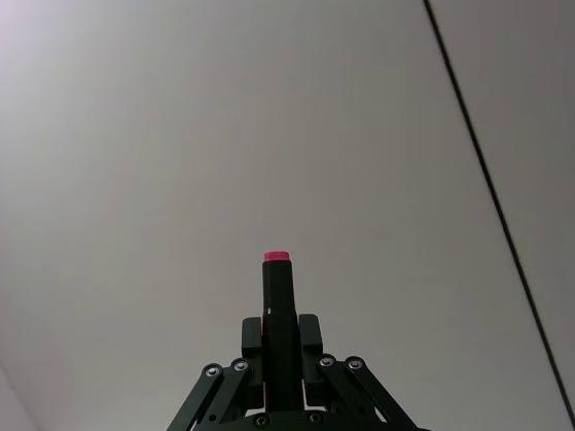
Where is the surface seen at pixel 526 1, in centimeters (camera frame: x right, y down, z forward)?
(16.3, -14.6, 27.9)

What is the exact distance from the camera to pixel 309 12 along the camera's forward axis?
33.6cm

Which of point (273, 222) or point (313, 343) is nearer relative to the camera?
point (313, 343)

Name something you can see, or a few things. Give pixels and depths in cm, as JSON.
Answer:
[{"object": "pen", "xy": [275, 308], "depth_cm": 16.4}]

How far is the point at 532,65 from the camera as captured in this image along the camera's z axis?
0.957 ft

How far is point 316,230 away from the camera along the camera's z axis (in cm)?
41.2

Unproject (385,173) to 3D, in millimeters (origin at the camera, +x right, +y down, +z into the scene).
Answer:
(86, -38, 363)

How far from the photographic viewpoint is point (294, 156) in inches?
15.41

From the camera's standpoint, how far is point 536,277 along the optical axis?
346 millimetres

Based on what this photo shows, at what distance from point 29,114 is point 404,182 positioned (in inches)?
19.22

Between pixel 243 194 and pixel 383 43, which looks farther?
pixel 243 194

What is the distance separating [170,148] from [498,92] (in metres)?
0.322

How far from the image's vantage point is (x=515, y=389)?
390mm

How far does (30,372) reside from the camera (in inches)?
30.64

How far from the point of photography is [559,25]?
278mm

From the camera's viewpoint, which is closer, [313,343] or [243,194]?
[313,343]

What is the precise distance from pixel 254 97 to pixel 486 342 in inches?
12.46

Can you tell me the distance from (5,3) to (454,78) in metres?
0.511
